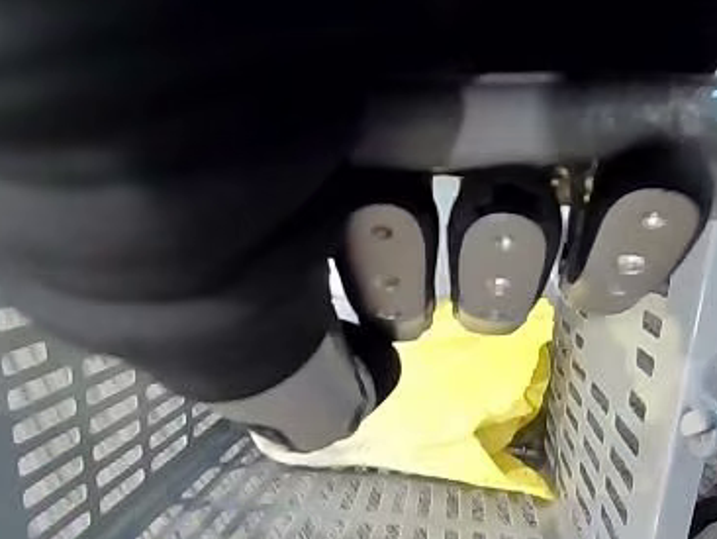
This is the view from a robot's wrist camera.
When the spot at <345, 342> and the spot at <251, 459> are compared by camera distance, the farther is the spot at <251, 459>.
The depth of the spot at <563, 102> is 75 mm.
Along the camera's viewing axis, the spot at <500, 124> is 76 mm out.
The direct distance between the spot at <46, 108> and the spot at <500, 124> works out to 50 mm.
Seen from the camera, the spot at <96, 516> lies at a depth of 293 mm.
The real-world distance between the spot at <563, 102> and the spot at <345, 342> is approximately 46 mm.
